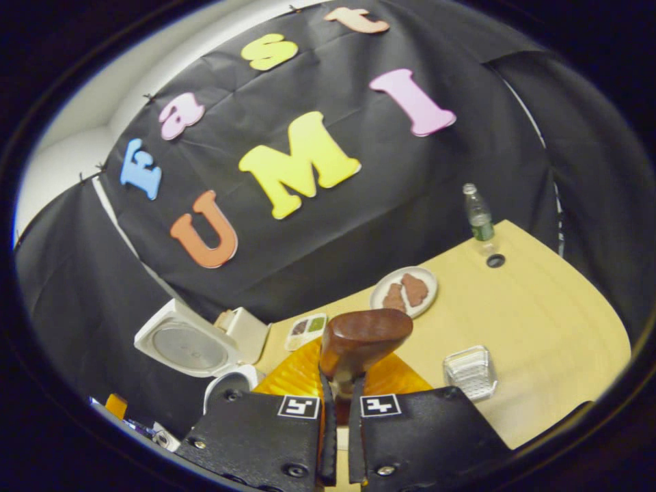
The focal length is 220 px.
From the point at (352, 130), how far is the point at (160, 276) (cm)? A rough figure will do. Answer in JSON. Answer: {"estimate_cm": 113}
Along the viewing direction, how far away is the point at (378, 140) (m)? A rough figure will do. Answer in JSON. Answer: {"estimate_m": 0.62}
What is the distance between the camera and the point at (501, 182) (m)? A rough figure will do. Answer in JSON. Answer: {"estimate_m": 0.58}
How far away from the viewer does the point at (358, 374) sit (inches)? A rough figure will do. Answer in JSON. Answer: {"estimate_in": 3}
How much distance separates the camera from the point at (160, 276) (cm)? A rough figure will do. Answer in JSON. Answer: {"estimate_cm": 86}
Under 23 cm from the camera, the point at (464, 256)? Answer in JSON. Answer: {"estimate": false}
